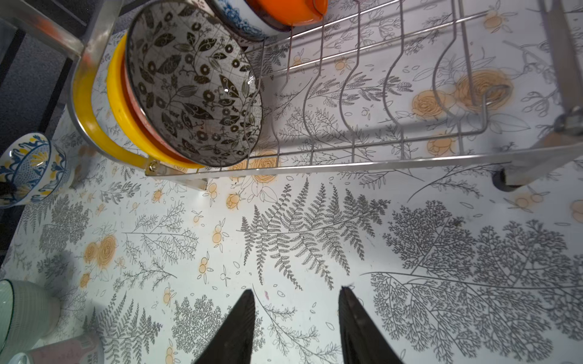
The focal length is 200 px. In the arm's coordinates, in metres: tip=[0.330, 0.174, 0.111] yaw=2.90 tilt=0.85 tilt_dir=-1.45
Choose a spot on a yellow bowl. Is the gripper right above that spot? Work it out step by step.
Yellow bowl: at (122, 116)
Going straight down, the gripper lands at: (337, 278)
Error right in the picture ≈ -0.117 m
Error up in the picture ≈ 0.104 m
Picture right, in the arm's axes = (cos(yaw), sin(yaw)) = (cos(2.90), sin(2.90)) = (-0.971, 0.239)
Picture up, in the arm's axes = (-sin(yaw), cos(yaw)) = (-0.239, -0.971)
Move = error right × picture right + error up × picture up = -0.117 × (-0.971, 0.239) + 0.104 × (-0.239, -0.971) = (0.089, -0.129) m
New position = tip + move = (0.330, 0.174) + (0.089, -0.129) = (0.419, 0.045) m
Length of the move = √(0.089² + (-0.129)²) = 0.157 m
Lined up (within 0.02 m)? 0.157 ≥ 0.02, so no
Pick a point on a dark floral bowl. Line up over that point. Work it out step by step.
Dark floral bowl: at (195, 91)
Going straight down, the gripper lands at: (337, 278)
Error right in the picture ≈ -0.114 m
Error up in the picture ≈ 0.162 m
Picture right, in the arm's axes = (cos(yaw), sin(yaw)) = (cos(2.90), sin(2.90)) = (-0.971, 0.239)
Picture up, in the arm's axes = (-sin(yaw), cos(yaw)) = (-0.239, -0.971)
Move = error right × picture right + error up × picture up = -0.114 × (-0.971, 0.239) + 0.162 × (-0.239, -0.971) = (0.072, -0.185) m
New position = tip + move = (0.330, 0.174) + (0.072, -0.185) = (0.402, -0.011) m
Length of the move = √(0.072² + (-0.185)²) = 0.199 m
Lined up already (within 0.02 m)? 0.199 ≥ 0.02, so no
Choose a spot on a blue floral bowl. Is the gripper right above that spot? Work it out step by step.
Blue floral bowl: at (249, 21)
Going straight down, the gripper lands at: (337, 278)
Error right in the picture ≈ -0.047 m
Error up in the picture ≈ 0.203 m
Picture right, in the arm's axes = (cos(yaw), sin(yaw)) = (cos(2.90), sin(2.90)) = (-0.971, 0.239)
Picture up, in the arm's axes = (-sin(yaw), cos(yaw)) = (-0.239, -0.971)
Move = error right × picture right + error up × picture up = -0.047 × (-0.971, 0.239) + 0.203 × (-0.239, -0.971) = (-0.003, -0.208) m
New position = tip + move = (0.330, 0.174) + (-0.003, -0.208) = (0.327, -0.034) m
Length of the move = √((-0.003)² + (-0.208)²) = 0.208 m
Lined up (within 0.02 m)? 0.208 ≥ 0.02, so no
